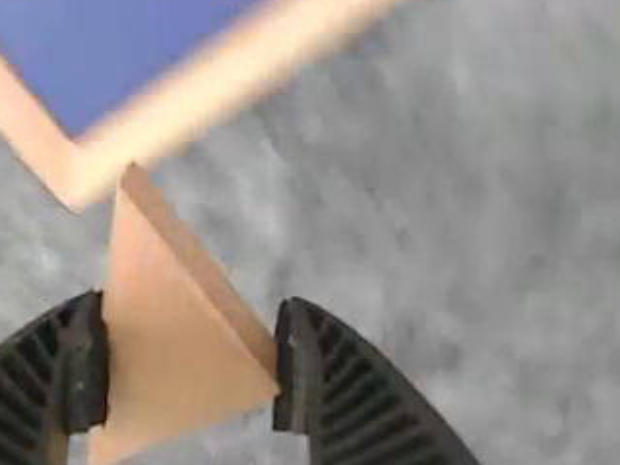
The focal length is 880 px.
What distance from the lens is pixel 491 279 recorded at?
19.5 centimetres

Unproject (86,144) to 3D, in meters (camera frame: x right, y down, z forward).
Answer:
(-0.041, -0.016, 0.158)

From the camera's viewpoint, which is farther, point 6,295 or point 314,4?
point 6,295

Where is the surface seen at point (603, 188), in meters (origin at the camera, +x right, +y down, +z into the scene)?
(0.059, -0.009, 0.188)

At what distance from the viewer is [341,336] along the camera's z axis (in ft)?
0.395

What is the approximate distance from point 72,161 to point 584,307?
0.114 m

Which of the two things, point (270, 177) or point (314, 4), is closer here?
point (314, 4)

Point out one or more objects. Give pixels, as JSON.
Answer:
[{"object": "tan triangle", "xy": [171, 363]}]

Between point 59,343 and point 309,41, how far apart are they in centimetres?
7.3

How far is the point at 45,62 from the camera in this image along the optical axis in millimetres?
150

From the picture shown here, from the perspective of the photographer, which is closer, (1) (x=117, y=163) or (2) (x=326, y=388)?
(2) (x=326, y=388)

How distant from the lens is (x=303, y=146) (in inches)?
6.87

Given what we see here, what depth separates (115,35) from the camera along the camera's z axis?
0.150 m

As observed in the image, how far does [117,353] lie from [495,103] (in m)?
0.094

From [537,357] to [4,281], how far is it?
0.117 metres

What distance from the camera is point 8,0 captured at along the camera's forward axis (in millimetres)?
144

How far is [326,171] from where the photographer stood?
0.178m

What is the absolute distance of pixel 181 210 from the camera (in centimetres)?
17.7
